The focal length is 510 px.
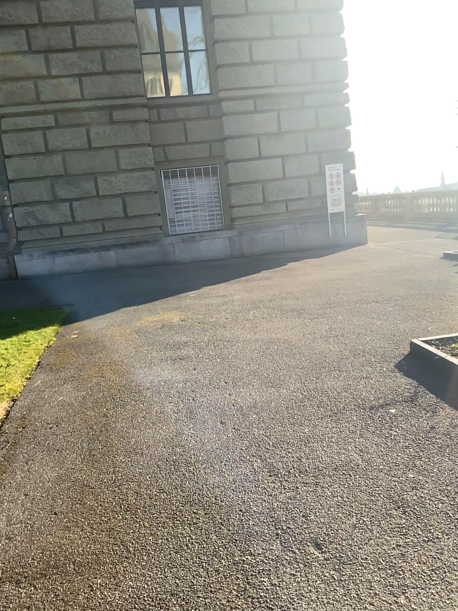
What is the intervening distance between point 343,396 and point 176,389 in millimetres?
1221

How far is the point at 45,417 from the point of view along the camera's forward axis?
3.51 m

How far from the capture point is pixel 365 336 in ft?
15.0

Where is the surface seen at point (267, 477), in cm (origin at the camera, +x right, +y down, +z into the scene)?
(20, 91, 257)

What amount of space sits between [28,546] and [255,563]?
101 centimetres

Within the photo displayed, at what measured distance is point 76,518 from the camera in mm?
2395

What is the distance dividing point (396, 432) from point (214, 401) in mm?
1230

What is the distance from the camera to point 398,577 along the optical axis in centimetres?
187

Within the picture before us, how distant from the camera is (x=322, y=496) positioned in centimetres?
238

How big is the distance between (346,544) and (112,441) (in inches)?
61.7

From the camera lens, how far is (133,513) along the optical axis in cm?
239

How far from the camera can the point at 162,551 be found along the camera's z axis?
2.12 meters

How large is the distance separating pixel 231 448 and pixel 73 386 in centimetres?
171

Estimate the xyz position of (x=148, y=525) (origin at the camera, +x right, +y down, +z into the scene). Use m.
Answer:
(-0.36, 1.03, 2.30)

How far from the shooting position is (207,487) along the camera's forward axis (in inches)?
100

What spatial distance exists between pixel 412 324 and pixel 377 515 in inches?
114

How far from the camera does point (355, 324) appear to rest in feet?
16.3

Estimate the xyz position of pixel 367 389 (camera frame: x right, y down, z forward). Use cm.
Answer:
(97, 63, 351)
